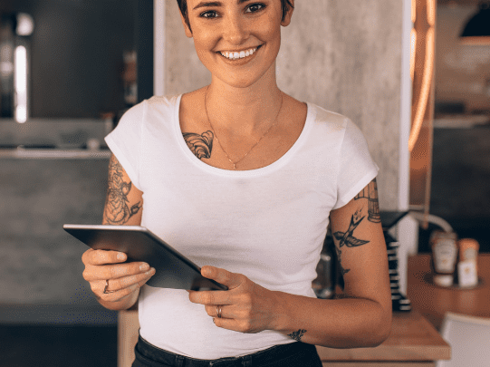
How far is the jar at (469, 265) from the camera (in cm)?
187.2
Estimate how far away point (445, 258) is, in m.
1.872
